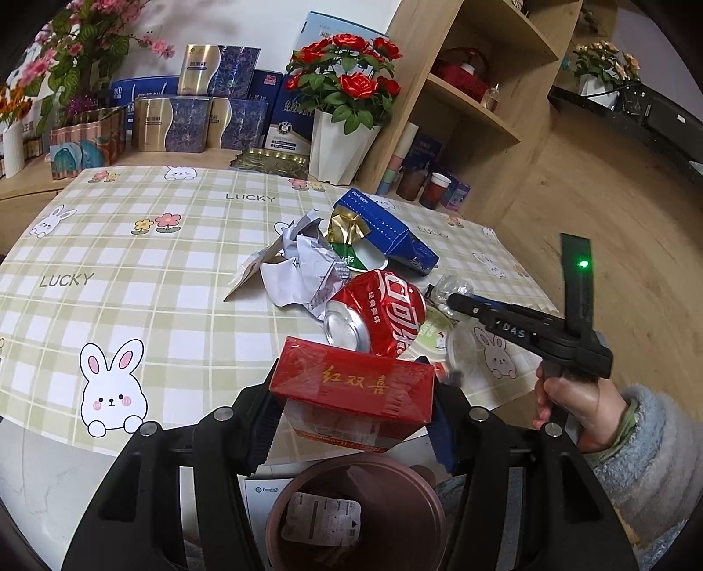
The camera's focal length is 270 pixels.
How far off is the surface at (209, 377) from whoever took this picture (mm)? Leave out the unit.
204
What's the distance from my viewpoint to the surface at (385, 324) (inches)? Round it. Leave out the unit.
11
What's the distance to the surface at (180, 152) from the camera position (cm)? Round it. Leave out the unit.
58
